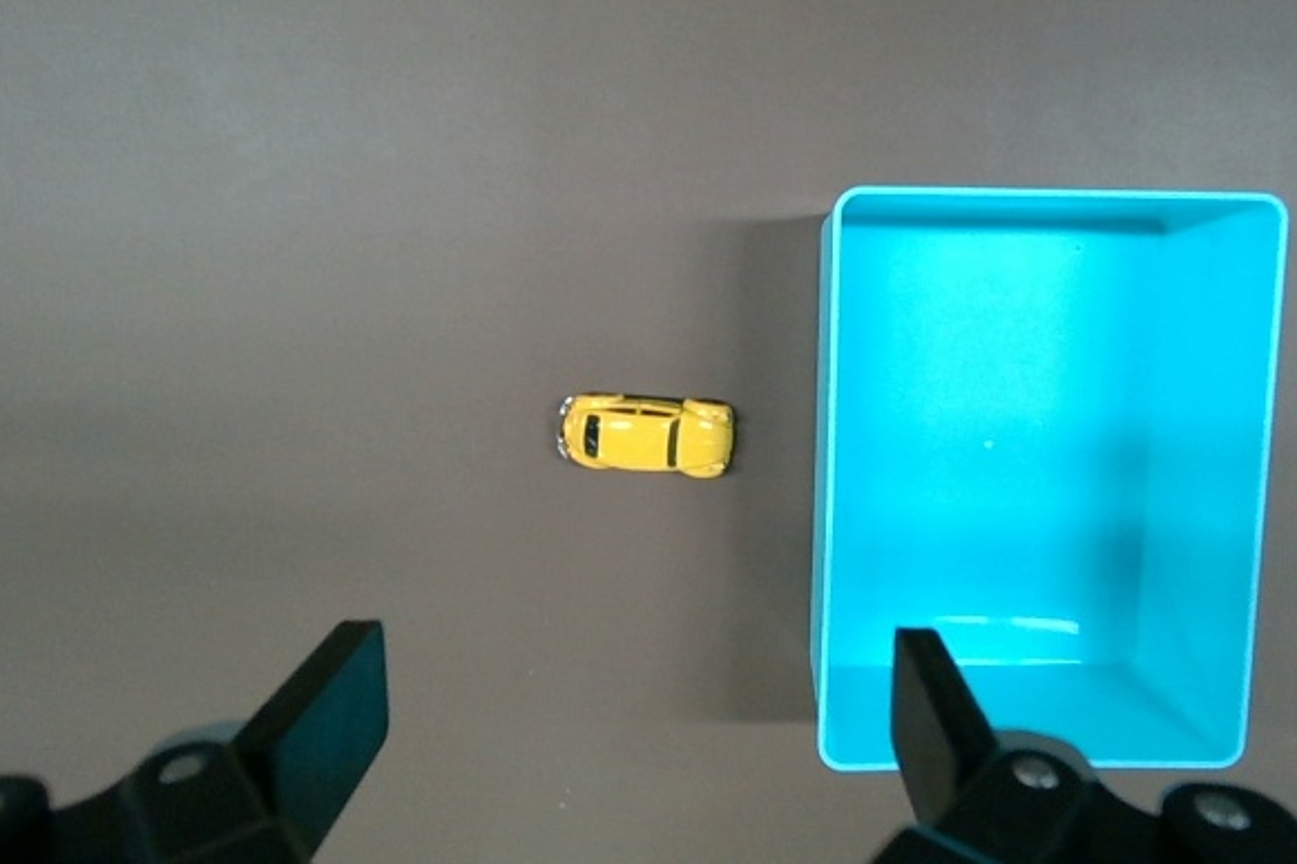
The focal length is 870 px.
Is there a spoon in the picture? No, there isn't.
need width of the yellow beetle car seen at 644,436
Use a full sentence. The width across the yellow beetle car seen at 644,436 works out to 4.5 cm.
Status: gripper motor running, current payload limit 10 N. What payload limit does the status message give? The status message gives a payload limit of 10 N.
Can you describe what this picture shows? A yellow toy car sits on a plain grey-brown surface beside an empty bright blue bin, with two dark gripper fingers at the bottom edge.
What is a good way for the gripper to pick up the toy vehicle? Grip it gently by its sides.
